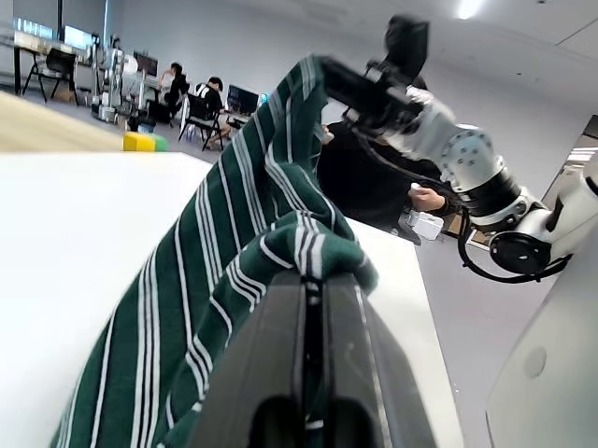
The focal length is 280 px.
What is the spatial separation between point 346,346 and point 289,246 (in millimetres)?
39

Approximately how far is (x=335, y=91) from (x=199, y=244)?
0.194 metres

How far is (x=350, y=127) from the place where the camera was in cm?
28.8

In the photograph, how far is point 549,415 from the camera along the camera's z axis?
159 millimetres

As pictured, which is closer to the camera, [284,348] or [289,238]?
[284,348]

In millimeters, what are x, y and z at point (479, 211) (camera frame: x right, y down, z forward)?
(209, -39, 340)

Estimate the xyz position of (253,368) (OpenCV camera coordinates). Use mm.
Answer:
(-10, 25, 57)

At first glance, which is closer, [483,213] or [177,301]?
[177,301]

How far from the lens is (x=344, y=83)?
0.255 metres

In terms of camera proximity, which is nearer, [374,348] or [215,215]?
[374,348]

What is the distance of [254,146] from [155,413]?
13.4cm

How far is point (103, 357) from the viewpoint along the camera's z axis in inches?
5.64

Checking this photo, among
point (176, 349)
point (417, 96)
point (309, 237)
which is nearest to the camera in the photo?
point (309, 237)

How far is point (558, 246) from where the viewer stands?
0.988 ft

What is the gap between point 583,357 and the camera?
15.4 centimetres

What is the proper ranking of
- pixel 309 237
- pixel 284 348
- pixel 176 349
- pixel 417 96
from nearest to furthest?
1. pixel 284 348
2. pixel 309 237
3. pixel 176 349
4. pixel 417 96

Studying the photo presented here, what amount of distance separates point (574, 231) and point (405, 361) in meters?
0.337

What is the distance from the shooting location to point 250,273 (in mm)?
102

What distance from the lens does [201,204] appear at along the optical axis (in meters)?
0.151

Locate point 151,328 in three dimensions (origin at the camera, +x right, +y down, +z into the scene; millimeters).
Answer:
(-78, 43, 143)

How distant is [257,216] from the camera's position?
5.50 inches

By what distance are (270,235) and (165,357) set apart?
0.089 m

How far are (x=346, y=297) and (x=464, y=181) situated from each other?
31.3 centimetres
